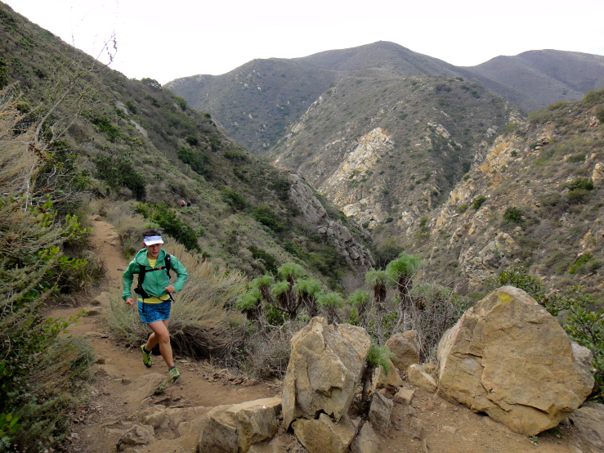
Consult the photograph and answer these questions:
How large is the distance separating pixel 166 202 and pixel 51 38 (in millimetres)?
21854

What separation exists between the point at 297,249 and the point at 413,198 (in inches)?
793

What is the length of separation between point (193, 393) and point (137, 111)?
25994 millimetres

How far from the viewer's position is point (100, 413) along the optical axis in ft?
9.22

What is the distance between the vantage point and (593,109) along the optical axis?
19.0 m

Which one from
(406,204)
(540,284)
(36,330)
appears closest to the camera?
(36,330)

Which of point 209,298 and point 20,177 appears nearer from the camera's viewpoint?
point 20,177

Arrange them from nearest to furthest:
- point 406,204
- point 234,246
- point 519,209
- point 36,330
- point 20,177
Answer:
point 36,330 → point 20,177 → point 234,246 → point 519,209 → point 406,204

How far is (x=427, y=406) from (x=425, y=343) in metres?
1.80

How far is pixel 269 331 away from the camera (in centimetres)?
488

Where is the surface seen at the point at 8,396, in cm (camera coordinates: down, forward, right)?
(94, 183, -161)

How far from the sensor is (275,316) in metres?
4.99

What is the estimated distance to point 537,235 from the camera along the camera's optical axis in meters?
15.6

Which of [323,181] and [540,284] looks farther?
[323,181]

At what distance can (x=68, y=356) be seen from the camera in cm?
256

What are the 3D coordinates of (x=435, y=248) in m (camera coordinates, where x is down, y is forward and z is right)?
(1.64, 23.39, 9.84)

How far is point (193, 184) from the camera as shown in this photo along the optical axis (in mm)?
19003

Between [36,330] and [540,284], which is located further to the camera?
[540,284]

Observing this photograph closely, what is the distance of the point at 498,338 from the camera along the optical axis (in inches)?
107

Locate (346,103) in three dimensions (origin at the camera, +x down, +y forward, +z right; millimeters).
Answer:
(-23010, 59234, 8295)

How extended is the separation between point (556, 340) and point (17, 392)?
12.0 feet

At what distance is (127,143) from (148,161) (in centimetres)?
144

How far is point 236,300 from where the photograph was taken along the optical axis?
209 inches
